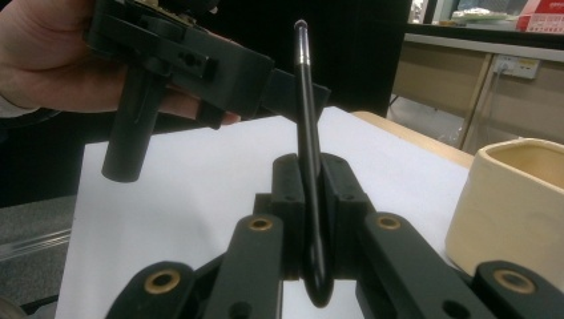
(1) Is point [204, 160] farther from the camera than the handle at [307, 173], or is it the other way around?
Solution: point [204, 160]
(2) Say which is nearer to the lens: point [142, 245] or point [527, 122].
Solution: point [142, 245]
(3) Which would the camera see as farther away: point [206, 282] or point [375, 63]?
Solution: point [375, 63]
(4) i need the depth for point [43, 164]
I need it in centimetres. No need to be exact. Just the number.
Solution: 116
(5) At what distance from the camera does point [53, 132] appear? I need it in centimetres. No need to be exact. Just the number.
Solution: 112
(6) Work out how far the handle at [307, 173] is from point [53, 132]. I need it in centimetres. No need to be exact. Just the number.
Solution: 137
